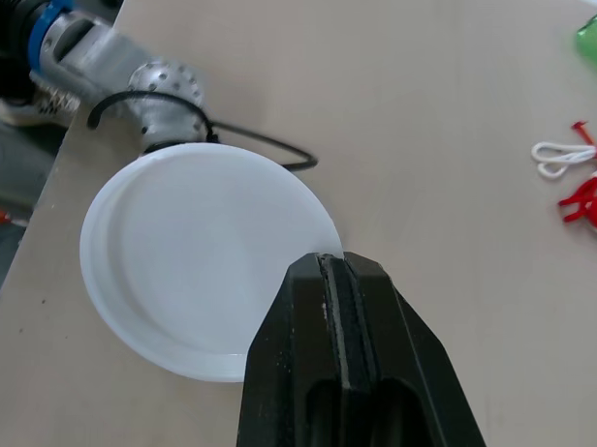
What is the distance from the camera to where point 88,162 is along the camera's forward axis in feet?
1.065

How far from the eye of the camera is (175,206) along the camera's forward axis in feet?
0.339

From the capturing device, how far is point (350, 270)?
7.7cm

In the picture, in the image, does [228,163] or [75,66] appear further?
[75,66]

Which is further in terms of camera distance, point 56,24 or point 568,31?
point 568,31

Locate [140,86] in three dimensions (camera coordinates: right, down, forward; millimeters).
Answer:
(-119, -103, 284)

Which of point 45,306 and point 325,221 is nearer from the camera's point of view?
point 325,221

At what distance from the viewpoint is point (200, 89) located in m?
0.305

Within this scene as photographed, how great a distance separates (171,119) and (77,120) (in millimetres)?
118

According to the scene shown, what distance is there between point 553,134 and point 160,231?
0.506m

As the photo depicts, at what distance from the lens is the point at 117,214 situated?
0.101 m

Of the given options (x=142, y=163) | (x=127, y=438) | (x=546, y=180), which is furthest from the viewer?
(x=546, y=180)

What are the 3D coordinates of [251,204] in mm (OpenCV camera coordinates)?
(-13, -5, 102)

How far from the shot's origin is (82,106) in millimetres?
344

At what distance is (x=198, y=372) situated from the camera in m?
0.113

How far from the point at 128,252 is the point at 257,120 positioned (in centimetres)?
28.2

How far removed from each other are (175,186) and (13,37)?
29.0 cm

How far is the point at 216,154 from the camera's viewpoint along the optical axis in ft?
0.315

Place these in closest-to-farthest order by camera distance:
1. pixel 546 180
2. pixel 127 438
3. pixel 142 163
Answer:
pixel 142 163 → pixel 127 438 → pixel 546 180

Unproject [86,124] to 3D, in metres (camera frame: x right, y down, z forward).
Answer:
(-0.190, -0.089, 0.338)

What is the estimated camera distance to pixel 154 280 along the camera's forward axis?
110 millimetres

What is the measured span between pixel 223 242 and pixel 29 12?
0.295m

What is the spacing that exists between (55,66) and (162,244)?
26.2cm
